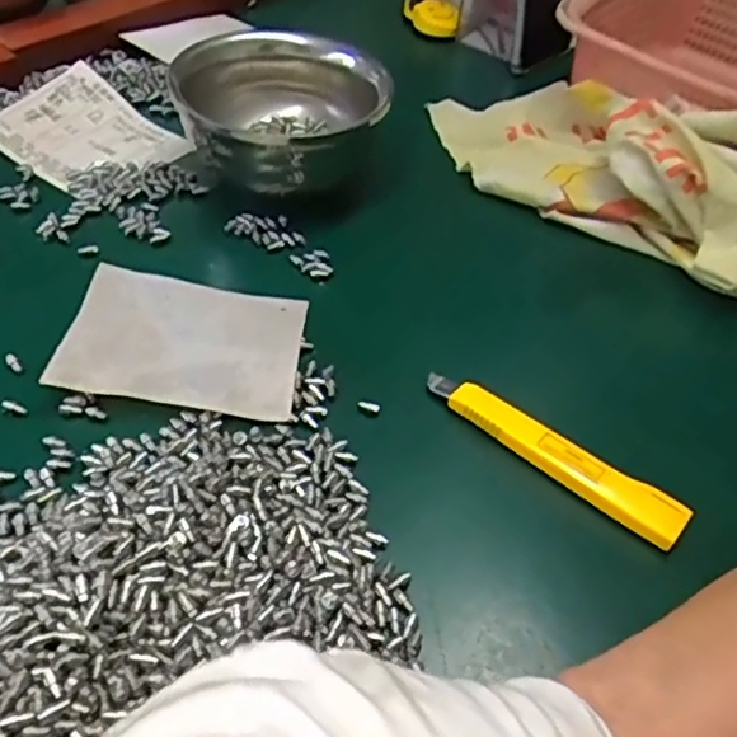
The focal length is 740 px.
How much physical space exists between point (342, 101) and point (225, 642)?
1.118 ft

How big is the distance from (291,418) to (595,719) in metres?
0.18

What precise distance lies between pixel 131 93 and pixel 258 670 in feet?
1.47

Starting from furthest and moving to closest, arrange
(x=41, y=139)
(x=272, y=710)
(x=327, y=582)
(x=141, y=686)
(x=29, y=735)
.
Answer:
(x=41, y=139) → (x=327, y=582) → (x=141, y=686) → (x=29, y=735) → (x=272, y=710)

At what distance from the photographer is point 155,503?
287 mm

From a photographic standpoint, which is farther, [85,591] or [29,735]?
[85,591]

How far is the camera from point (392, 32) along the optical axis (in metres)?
0.63

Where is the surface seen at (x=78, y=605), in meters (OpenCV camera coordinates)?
(-0.100, 0.082, 0.256)

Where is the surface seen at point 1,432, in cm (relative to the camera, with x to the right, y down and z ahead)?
(-15.9, 2.8, 32.2)

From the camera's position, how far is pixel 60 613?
25.4cm

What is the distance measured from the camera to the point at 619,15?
545 millimetres

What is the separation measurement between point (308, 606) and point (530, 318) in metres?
0.29

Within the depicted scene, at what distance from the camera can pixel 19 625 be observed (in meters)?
0.25

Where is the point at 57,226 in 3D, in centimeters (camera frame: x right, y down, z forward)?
(-17.5, -8.0, 41.9)

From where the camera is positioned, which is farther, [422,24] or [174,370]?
[422,24]

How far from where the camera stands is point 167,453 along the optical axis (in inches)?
12.54

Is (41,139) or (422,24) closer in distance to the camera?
(41,139)

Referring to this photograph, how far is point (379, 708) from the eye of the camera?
177 mm

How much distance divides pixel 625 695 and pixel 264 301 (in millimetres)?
256

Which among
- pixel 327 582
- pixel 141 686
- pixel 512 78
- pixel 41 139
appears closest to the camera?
pixel 141 686

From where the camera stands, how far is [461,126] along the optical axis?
52.1 cm

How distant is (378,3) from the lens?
670mm

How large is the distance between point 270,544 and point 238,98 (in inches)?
11.29
